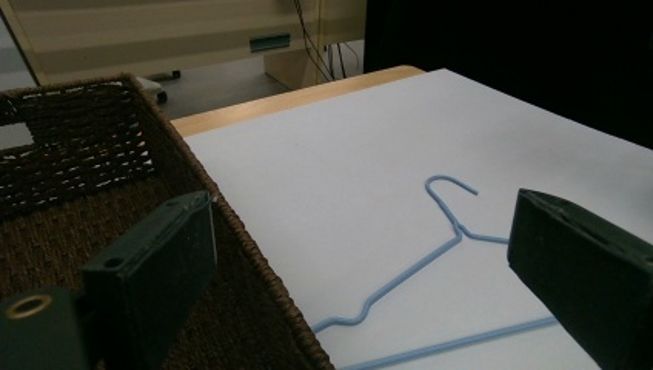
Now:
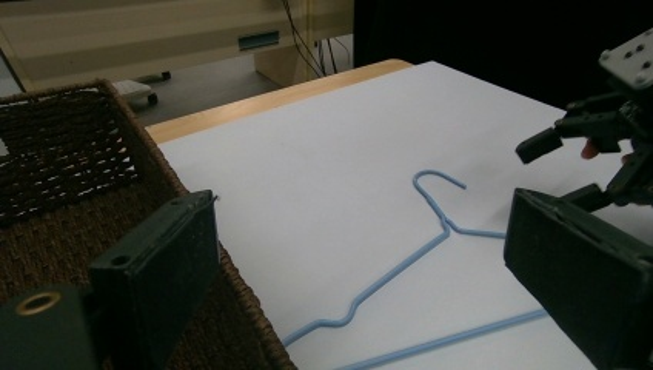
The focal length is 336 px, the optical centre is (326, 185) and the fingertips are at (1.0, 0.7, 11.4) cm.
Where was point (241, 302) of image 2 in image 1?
[271, 292]
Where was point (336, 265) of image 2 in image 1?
[349, 265]
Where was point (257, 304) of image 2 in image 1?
[287, 294]
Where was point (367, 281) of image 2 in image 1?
[380, 281]
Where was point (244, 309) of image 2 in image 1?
[275, 298]
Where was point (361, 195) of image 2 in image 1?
[373, 196]
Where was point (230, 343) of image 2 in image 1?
[245, 336]
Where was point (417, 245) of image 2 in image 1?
[429, 249]
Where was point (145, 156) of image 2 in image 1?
[169, 149]
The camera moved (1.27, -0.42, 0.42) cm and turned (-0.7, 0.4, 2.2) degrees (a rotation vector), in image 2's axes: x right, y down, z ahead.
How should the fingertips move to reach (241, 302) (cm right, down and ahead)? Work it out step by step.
Same point in image 1: (271, 292)
Lens distortion: small
With the camera's turn undone = (271, 292) rotated by (0.7, -0.4, -2.2) degrees = (273, 290)
Disparity in x = 273 - 241 = 32 px
Pixels from centre = 273 - 326 = -53 px
Depth = (focal length × move right - pixels from centre × move ahead) / disparity = (336 × 1.27 - (-53) × 0.42) / 32 = (426.72 - (-22.26)) / 32 = 448.98 / 32 = 14.0 cm
Right of the camera = (x - centre x) × depth / focal length = (241 - 326) × 14.0 / 336 = -3.5 cm
Down from the camera = (y - centre y) × depth / focal length = (302 - 185) × 14.0 / 336 = 4.9 cm
Offset = (right, down, depth) - fingertips = (-3.5, 4.9, 14.0) - (1.0, 0.7, 11.4) = (-4.5, 4.2, 2.6) cm
Is that point where the fingertips would close? no
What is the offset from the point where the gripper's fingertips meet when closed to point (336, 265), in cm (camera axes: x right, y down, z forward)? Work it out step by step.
Same point in image 1: (349, 265)
Lens distortion: small
With the camera's turn undone = (349, 265) rotated by (0.7, -0.4, -2.2) degrees = (350, 260)
Disparity in x = 350 - 336 = 14 px
Pixels from centre = 350 - 326 = 24 px
Depth = (focal length × move right - pixels from centre × move ahead) / disparity = (336 × 1.27 - 24 × 0.42) / 14 = (426.72 - 10.08) / 14 = 416.64 / 14 = 29.8 cm
Right of the camera = (x - centre x) × depth / focal length = (336 - 326) × 29.8 / 336 = 0.9 cm
Down from the camera = (y - centre y) × depth / focal length = (265 - 185) × 29.8 / 336 = 7.1 cm
Offset = (right, down, depth) - fingertips = (0.9, 7.1, 29.8) - (1.0, 0.7, 11.4) = (-0.1, 6.4, 18.4) cm
Is that point where the fingertips would close? no
